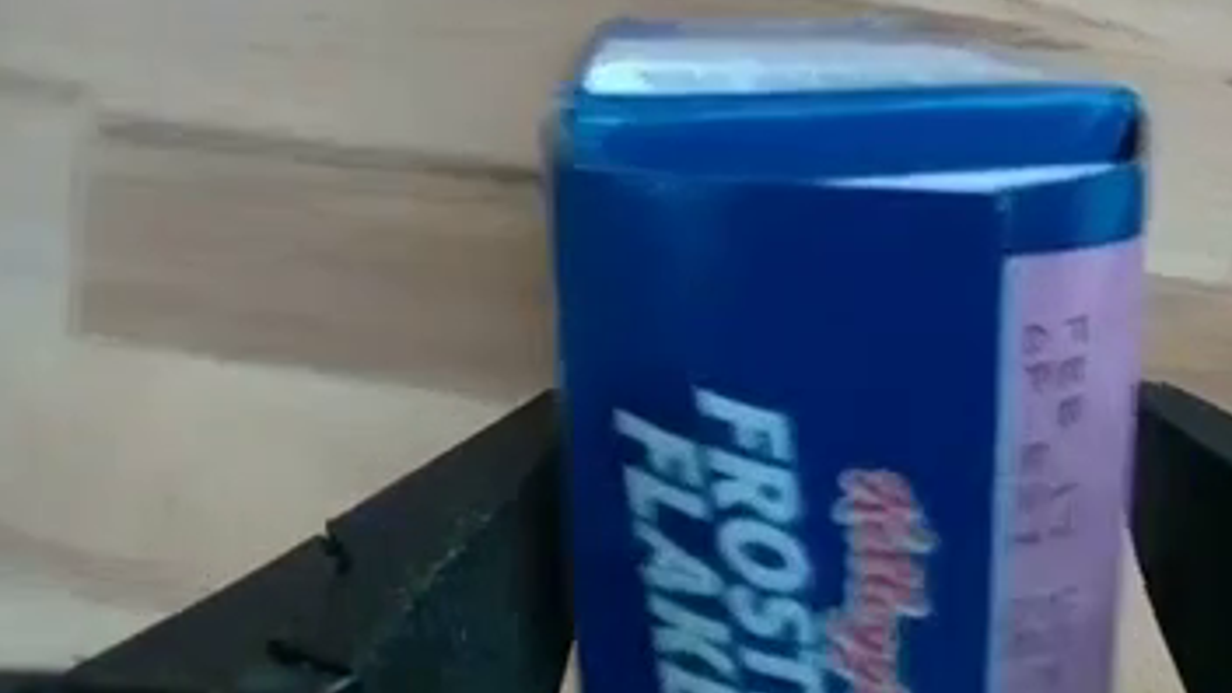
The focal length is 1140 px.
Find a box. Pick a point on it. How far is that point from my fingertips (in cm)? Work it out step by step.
Where the fingertips would meet: at (867, 434), depth ≈ 10.9 cm
Box: at (848, 201), depth ≈ 7.8 cm
Ahead = object depth - fingertip depth = 7.8 - 10.9 = -3.1 cm
Right of the fingertips ≈ -0.4 cm
Down from the fingertips ≈ -2.1 cm
Distance = √(ahead² + right² + down²) = √((-3.1)² + (-0.4)² + (-2.1)²) = 3.8 cm
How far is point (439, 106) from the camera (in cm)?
19.1
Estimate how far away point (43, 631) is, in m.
0.205
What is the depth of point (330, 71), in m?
0.188
